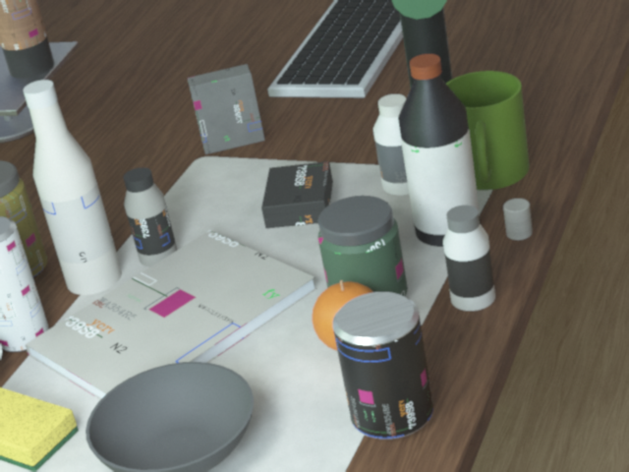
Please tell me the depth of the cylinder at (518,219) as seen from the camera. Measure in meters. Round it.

1.5

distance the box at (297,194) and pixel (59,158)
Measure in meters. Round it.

0.3

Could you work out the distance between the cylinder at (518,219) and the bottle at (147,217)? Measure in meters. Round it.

0.4

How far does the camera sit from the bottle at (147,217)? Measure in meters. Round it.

1.5

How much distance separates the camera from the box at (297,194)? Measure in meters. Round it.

1.6

